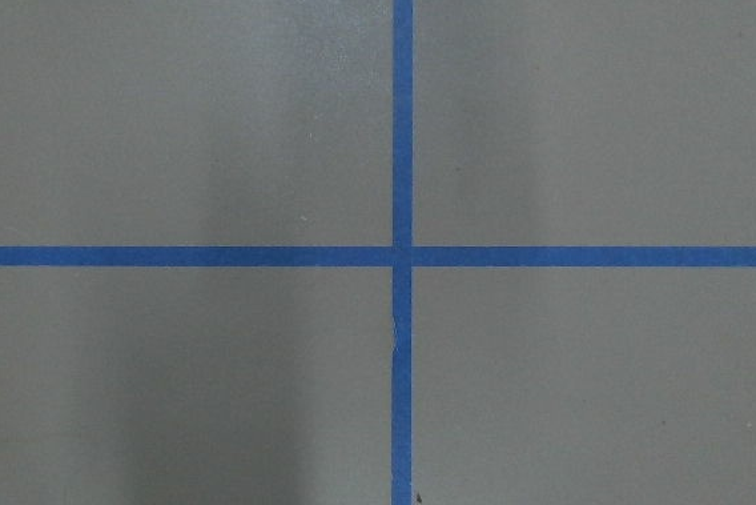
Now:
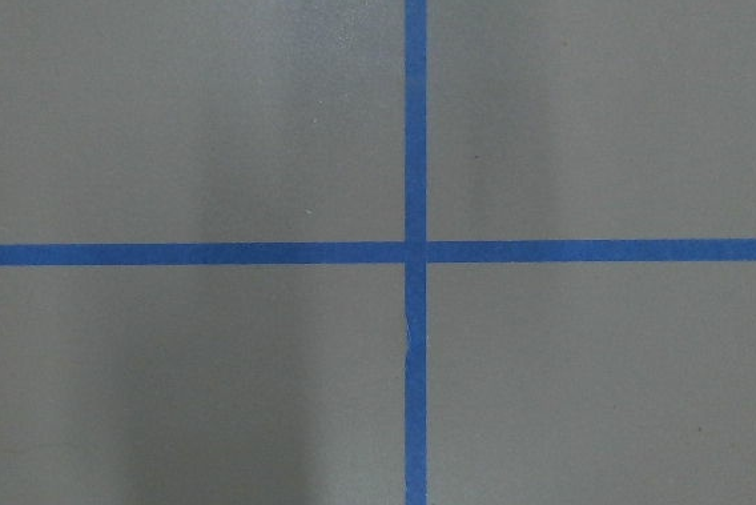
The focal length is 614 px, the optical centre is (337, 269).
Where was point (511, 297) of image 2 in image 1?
[490, 299]
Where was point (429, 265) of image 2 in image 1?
[414, 269]
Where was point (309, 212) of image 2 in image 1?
[304, 219]
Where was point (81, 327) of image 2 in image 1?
[90, 324]
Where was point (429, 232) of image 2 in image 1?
[414, 238]
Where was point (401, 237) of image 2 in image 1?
[388, 243]
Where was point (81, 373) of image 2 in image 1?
[89, 367]
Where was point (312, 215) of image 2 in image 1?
[306, 221]
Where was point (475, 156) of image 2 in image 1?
[457, 169]
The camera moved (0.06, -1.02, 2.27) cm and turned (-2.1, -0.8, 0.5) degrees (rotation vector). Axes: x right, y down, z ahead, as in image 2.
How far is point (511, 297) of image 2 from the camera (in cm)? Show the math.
In image 1: (490, 299)
Lens distortion: small
With the camera's turn undone = (490, 299) rotated by (2.1, 0.8, -0.5) degrees = (499, 275)
Shift in y = 275 − 297 = -22 px
Pixels from centre = 275 − 269 = 6 px
Depth = (focal length × move down − pixels from centre × move ahead) / shift = (614 × (-1.02) − 6 × 2.27) / (-22) = (-626.28 − 13.62) / (-22) = -639.9 / (-22) = 29.1 cm
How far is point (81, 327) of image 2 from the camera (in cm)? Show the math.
In image 1: (90, 324)
Lens distortion: small
With the camera's turn undone = (90, 324) rotated by (2.1, 0.8, -0.5) degrees = (101, 303)
Shift in y = 303 − 327 = -24 px
Pixels from centre = 303 − 269 = 34 px
Depth = (focal length × move down − pixels from centre × move ahead) / shift = (614 × (-1.02) − 34 × 2.27) / (-24) = (-626.28 − 77.18) / (-24) = -703.46 / (-24) = 29.3 cm
